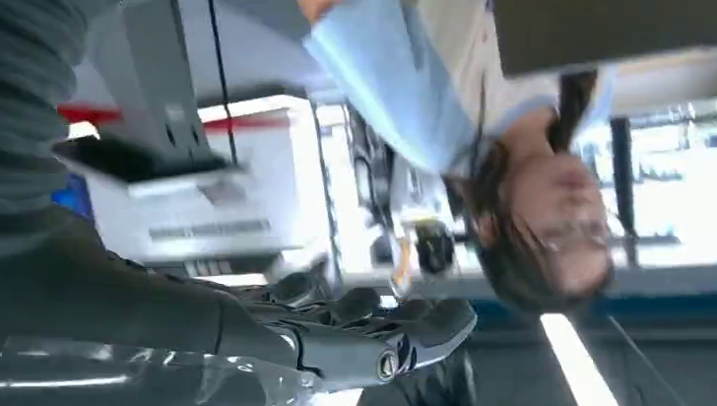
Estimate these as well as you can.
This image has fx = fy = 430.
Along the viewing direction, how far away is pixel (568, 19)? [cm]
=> 31.4 centimeters or so.
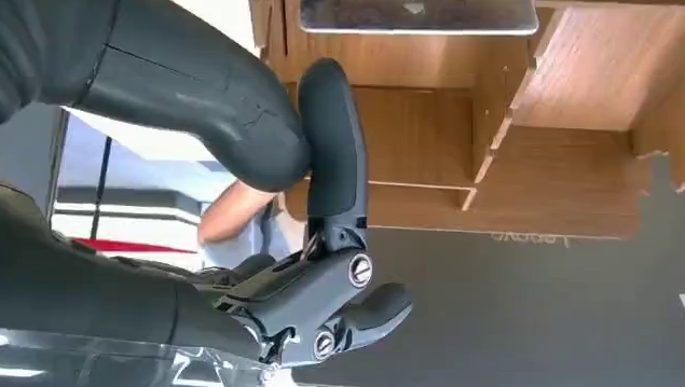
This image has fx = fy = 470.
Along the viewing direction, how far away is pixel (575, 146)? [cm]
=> 25.9 centimeters or so.
